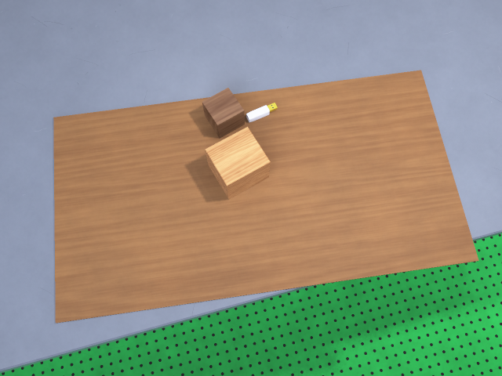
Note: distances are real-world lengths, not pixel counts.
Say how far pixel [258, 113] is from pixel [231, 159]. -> 0.095m
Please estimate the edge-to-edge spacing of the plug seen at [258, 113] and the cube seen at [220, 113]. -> 0.006m
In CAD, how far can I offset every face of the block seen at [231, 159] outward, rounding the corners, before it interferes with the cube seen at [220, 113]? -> 0.026m
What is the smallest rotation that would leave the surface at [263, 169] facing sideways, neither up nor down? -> 1°
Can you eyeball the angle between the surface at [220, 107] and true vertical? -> 90°
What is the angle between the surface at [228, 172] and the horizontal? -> 0°
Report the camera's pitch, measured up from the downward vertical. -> 19°
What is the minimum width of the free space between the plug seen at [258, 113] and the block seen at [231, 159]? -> 0.031m
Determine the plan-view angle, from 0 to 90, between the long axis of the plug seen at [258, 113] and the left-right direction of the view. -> 25°
